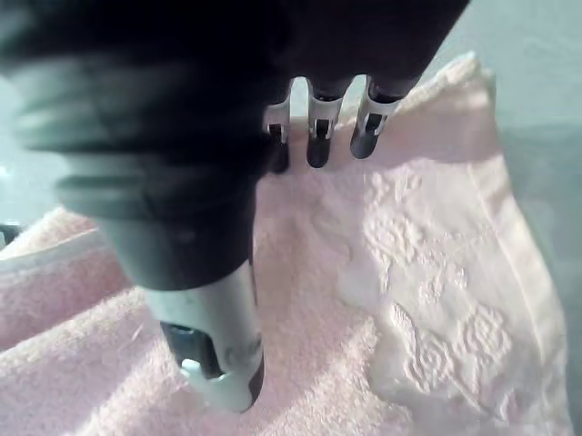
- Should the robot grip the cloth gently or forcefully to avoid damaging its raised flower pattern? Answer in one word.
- Gently
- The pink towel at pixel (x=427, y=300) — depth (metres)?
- about 0.175m
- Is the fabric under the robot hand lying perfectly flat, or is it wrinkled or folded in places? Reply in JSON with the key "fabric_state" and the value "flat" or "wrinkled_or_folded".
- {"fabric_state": "wrinkled_or_folded"}
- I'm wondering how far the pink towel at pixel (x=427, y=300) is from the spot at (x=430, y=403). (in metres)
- about 0.060m
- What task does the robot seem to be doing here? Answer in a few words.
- Handling or folding a towel
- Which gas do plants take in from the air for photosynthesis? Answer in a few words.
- Carbon dioxide
